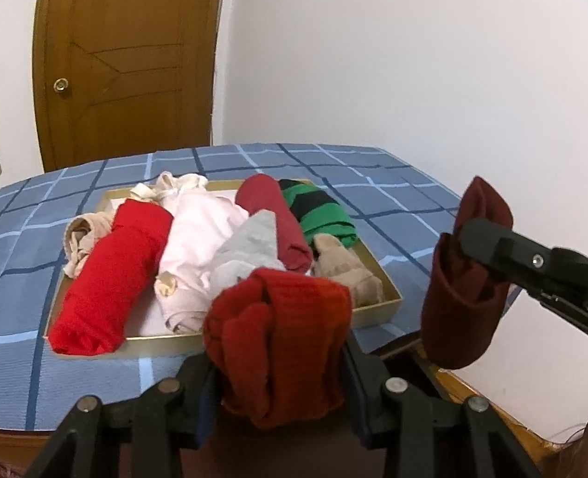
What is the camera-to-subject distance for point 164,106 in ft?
3.70

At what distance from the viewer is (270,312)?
0.09 m

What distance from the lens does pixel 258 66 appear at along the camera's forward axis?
3.487ft

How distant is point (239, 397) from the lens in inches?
3.24

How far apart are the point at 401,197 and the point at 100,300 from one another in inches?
19.26

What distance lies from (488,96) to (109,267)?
0.78 metres

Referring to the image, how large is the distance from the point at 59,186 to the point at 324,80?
2.760 feet

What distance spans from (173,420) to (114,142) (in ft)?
4.36

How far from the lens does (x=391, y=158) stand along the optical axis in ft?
2.33

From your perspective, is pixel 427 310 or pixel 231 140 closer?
pixel 427 310

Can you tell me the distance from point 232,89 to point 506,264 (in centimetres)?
142.2

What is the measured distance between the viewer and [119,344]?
14.7 centimetres

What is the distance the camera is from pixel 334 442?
6.05 inches

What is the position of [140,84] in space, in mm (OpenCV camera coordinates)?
(-665, -702, 984)

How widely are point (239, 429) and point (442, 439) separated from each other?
14.2 centimetres

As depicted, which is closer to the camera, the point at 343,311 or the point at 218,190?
the point at 343,311

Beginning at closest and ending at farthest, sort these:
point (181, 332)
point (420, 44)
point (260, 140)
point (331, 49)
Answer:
point (181, 332) → point (420, 44) → point (331, 49) → point (260, 140)

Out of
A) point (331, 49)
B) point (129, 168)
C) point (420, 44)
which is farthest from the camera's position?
point (331, 49)

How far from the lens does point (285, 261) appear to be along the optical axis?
238 millimetres

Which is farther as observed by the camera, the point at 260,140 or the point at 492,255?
the point at 260,140

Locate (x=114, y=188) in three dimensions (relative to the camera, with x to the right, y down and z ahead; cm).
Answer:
(-29.1, -8.9, 39.2)

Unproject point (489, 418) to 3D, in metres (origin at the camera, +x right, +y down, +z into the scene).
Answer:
(0.056, 0.048, 0.053)

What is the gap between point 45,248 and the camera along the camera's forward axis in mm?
249
